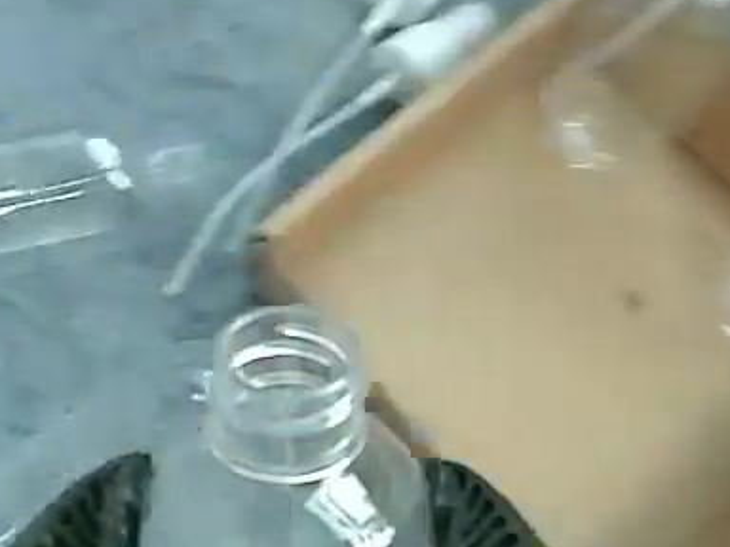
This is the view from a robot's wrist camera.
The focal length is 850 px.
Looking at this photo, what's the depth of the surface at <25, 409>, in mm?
236
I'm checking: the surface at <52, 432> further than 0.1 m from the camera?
Yes.
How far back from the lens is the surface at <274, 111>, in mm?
281
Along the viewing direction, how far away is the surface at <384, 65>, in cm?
28.2
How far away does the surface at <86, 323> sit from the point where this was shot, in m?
0.247
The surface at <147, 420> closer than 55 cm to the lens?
Yes.
